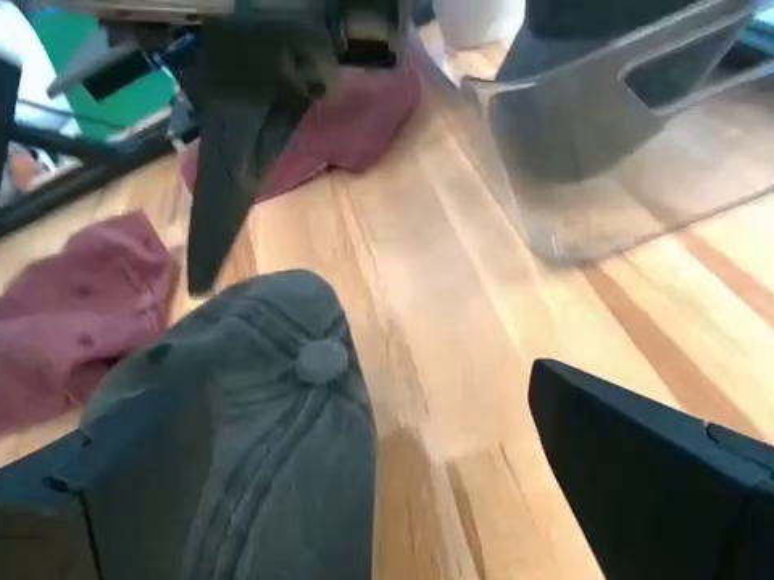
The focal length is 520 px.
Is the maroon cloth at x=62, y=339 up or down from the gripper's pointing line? Down.
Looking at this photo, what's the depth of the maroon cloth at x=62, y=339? 31.9 cm.
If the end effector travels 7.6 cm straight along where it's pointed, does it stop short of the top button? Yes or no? No.
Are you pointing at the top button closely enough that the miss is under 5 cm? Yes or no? Yes.
